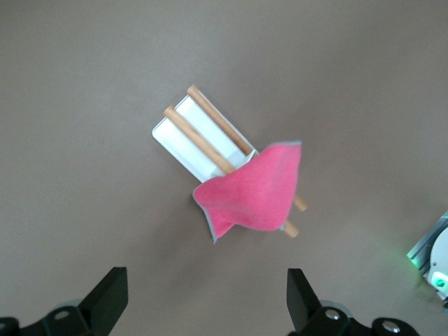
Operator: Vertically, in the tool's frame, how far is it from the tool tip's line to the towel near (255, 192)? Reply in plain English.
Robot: In the wrist camera image, the vertical offset of the towel near (255, 192) from the gripper's pointing line is 20 mm up.
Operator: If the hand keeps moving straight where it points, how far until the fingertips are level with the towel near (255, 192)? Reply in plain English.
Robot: The fingertips would draw even with the towel near (255, 192) after a forward move of 173 mm.
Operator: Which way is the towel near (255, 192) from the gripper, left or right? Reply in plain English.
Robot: Horizontally, the towel near (255, 192) is offset from the gripper to the right.
